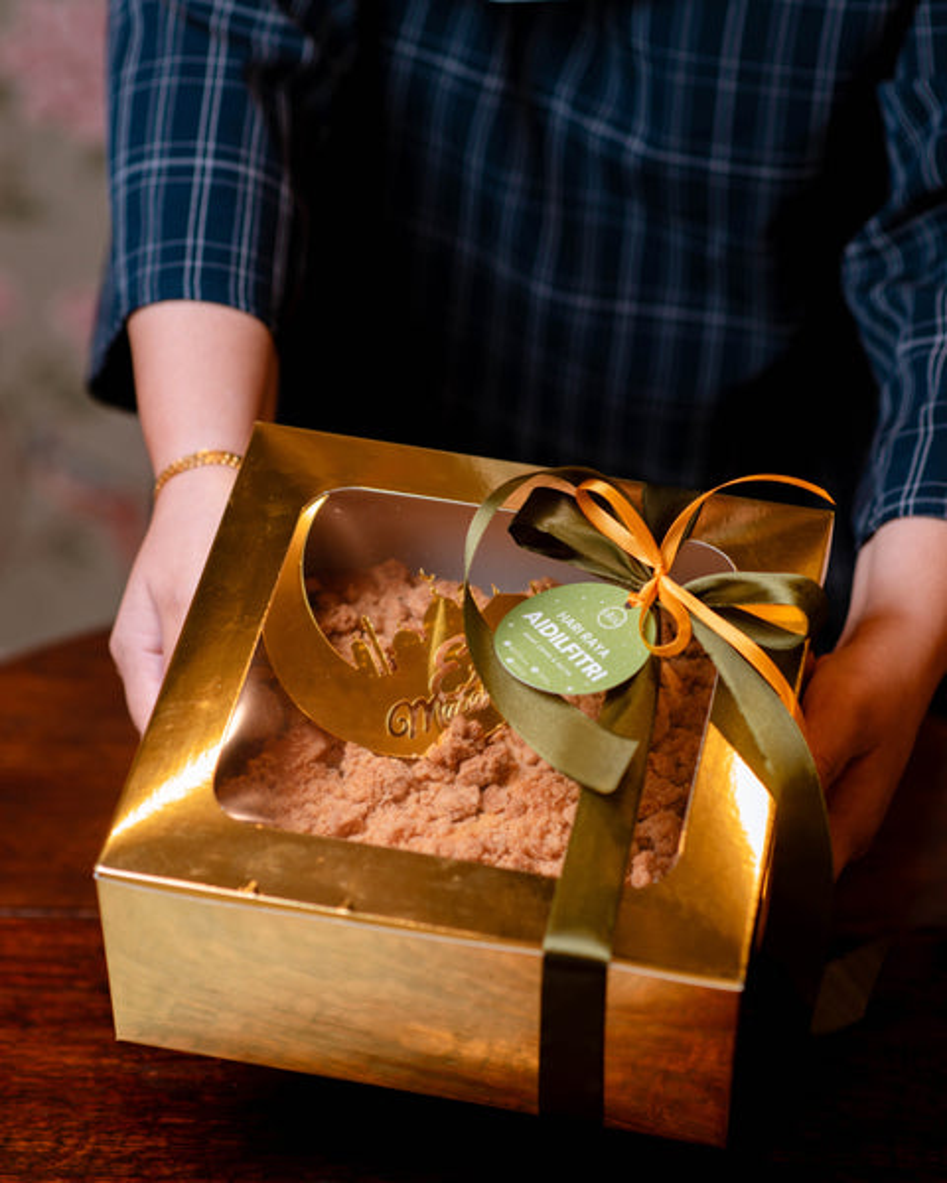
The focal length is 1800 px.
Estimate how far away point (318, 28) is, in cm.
85.3
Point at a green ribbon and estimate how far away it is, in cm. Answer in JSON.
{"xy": [624, 769], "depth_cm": 60.5}
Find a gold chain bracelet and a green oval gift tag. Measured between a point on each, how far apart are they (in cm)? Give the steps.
Gold chain bracelet: at (196, 462), depth ~ 77.8 cm
Green oval gift tag: at (573, 639), depth ~ 64.5 cm
Gap across the image ~ 17.2 cm
Depth gap = 77.8 - 64.5 = 13.3 cm
Distance = sqrt(gap across the image**2 + depth gap**2) = sqrt(17.2**2 + 13.3**2) = 21.7 cm
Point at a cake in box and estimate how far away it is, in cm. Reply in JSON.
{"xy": [440, 811], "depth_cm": 62.1}
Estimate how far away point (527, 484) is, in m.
0.678
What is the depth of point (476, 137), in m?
0.879
